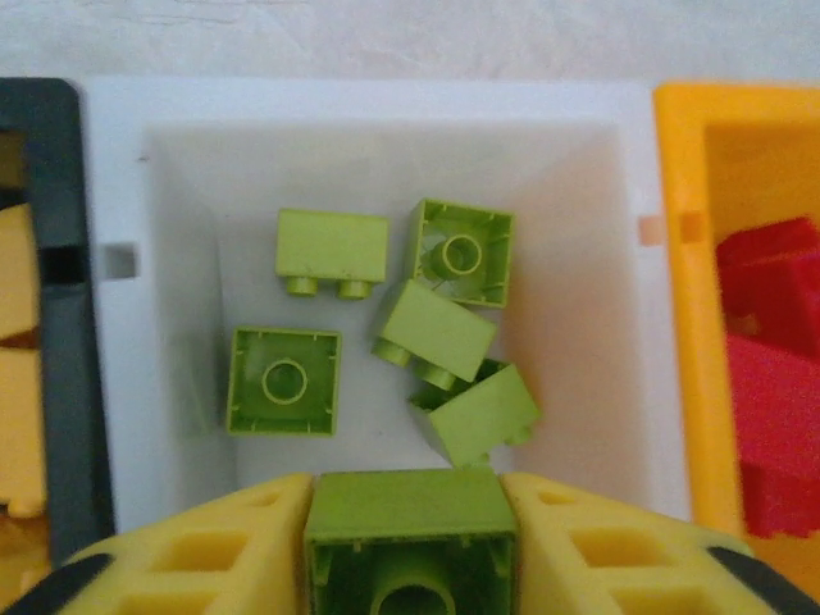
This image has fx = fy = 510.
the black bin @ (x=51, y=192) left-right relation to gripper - left
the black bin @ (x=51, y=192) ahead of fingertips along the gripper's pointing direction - 0.8 in
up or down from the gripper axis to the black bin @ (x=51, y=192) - up
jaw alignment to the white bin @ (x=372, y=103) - 0.3 in left and 2.6 in up
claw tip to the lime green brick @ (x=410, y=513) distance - 0.7 in
